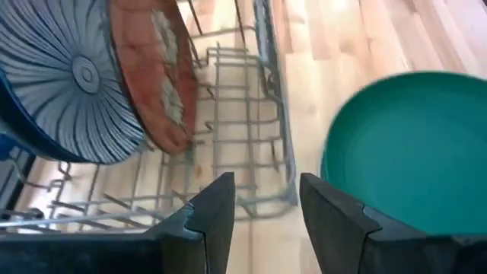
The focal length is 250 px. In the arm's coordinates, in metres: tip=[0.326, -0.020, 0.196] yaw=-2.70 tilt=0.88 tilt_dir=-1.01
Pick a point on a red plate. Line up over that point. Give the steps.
Red plate: at (151, 37)
Spot straight below the gripper: (280, 242)
Gap right in the image ≈ -0.111 m
Gap up in the image ≈ 0.168 m
Image right, in the arm's axes = (cos(yaw), sin(yaw)) = (cos(-2.70), sin(-2.70)) = (-0.904, -0.427)
Image up, in the arm's axes = (-sin(yaw), cos(yaw)) = (0.427, -0.904)
Move = gap right · image right + gap up · image up = -0.111 · (-0.904, -0.427) + 0.168 · (0.427, -0.904) = (0.172, -0.104) m
Target = tip + move = (0.326, -0.020) + (0.172, -0.104) = (0.498, -0.124) m
Distance to move = √(0.172² + (-0.104)²) = 0.201 m
Lined up before moving (within 0.02 m)? 0.201 ≥ 0.02, so no
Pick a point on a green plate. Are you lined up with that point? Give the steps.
Green plate: at (405, 157)
Spot straight below the gripper: (280, 242)
Gap right in the image ≈ 0.159 m
Gap up in the image ≈ 0.092 m
Image right, in the arm's axes = (cos(yaw), sin(yaw)) = (cos(-2.70), sin(-2.70)) = (-0.904, -0.427)
Image up, in the arm's axes = (-sin(yaw), cos(yaw)) = (0.427, -0.904)
Move = gap right · image right + gap up · image up = 0.159 · (-0.904, -0.427) + 0.092 · (0.427, -0.904) = (-0.104, -0.151) m
Target = tip + move = (0.326, -0.020) + (-0.104, -0.151) = (0.222, -0.171) m
Distance to move = √((-0.104)² + (-0.151)²) = 0.183 m
Lined up (within 0.02 m)? 0.183 ≥ 0.02, so no
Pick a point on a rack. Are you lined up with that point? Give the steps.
Rack: at (242, 103)
Spot straight below the gripper: (280, 242)
Gap right in the image ≈ -0.044 m
Gap up in the image ≈ 0.197 m
Image right, in the arm's axes = (cos(yaw), sin(yaw)) = (cos(-2.70), sin(-2.70)) = (-0.904, -0.427)
Image up, in the arm's axes = (-sin(yaw), cos(yaw)) = (0.427, -0.904)
Move = gap right · image right + gap up · image up = -0.044 · (-0.904, -0.427) + 0.197 · (0.427, -0.904) = (0.124, -0.159) m
Target = tip + move = (0.326, -0.020) + (0.124, -0.159) = (0.450, -0.179) m
Distance to move = √(0.124² + (-0.159)²) = 0.202 m
Lined up (within 0.02 m)? 0.202 ≥ 0.02, so no
